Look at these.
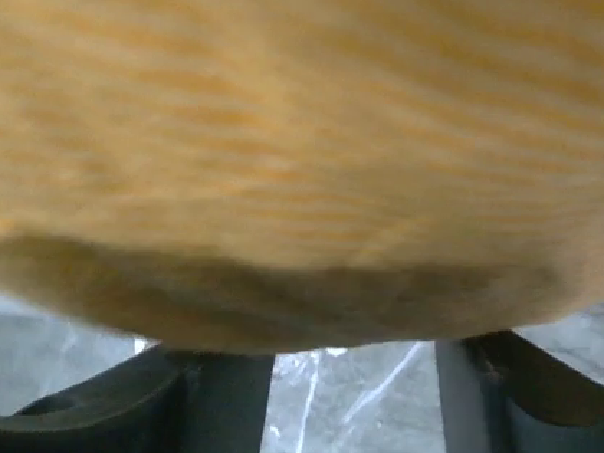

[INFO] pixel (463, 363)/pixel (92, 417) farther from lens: Pixel (463, 363)
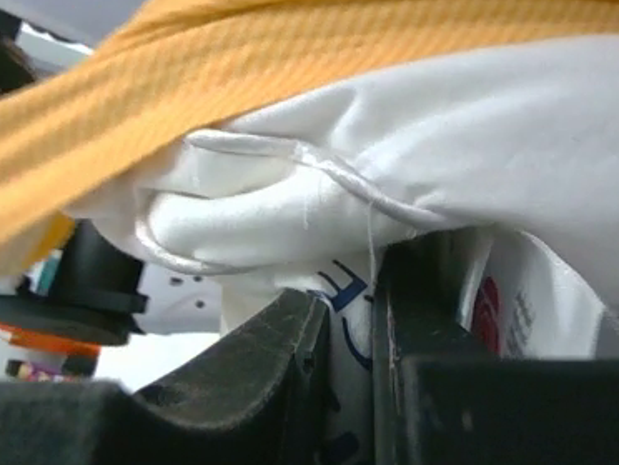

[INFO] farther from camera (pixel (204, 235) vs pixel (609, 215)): Pixel (204, 235)
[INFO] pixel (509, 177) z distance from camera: 10.7 cm
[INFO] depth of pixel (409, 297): 10.7 cm
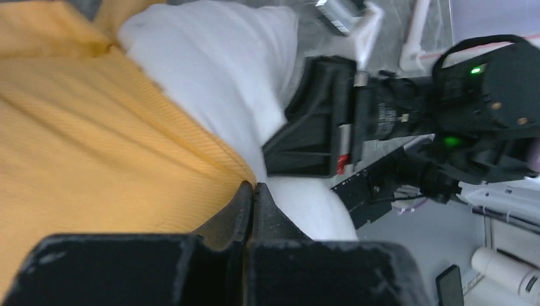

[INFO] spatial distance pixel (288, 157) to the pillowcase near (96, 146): 14.1 cm
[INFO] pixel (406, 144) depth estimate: 60.1 cm
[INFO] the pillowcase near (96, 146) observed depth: 17.2 cm
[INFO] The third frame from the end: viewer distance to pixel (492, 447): 7.6 cm
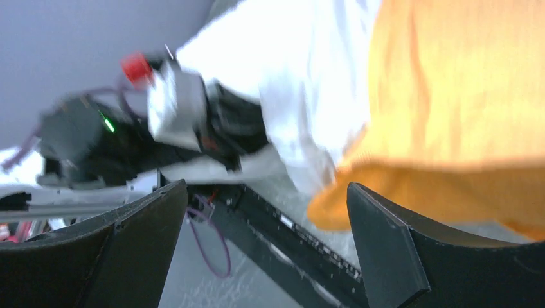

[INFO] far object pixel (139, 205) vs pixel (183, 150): Pixel (183, 150)
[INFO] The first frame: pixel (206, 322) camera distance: 8.9 cm
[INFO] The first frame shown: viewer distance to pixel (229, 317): 8.9 cm
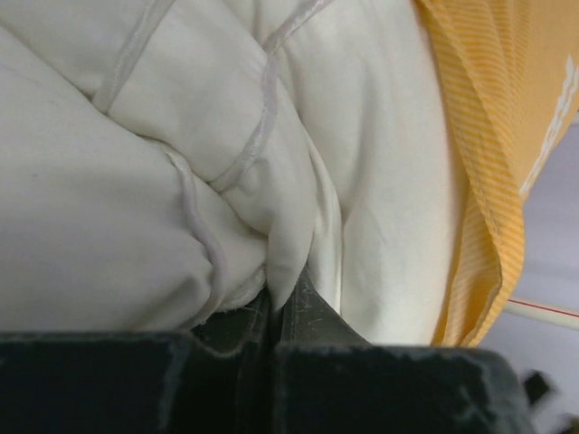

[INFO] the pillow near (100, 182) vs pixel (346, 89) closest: The pillow near (100, 182)
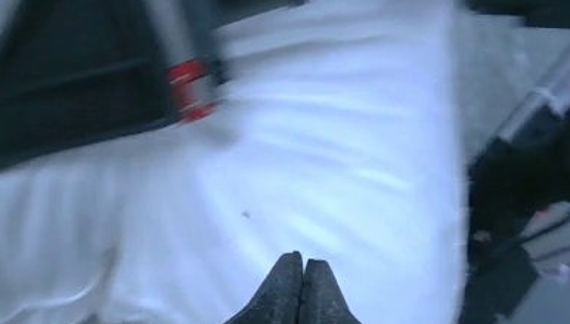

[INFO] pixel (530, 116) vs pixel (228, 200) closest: Pixel (228, 200)
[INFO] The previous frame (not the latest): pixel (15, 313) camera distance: 7.8 cm
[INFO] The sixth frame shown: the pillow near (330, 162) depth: 27.0 cm
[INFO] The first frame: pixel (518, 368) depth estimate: 8.6 cm
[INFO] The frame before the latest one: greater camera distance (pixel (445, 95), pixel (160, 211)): Pixel (445, 95)
